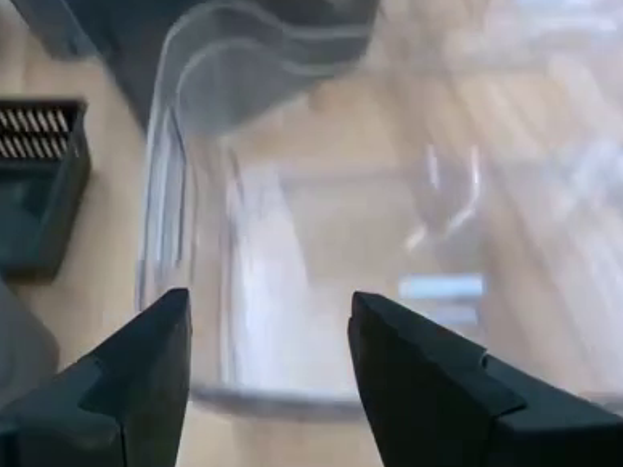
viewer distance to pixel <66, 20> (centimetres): 34.7
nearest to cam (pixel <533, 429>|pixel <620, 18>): pixel <533, 429>
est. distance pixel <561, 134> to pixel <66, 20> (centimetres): 34.0
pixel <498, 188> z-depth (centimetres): 32.9
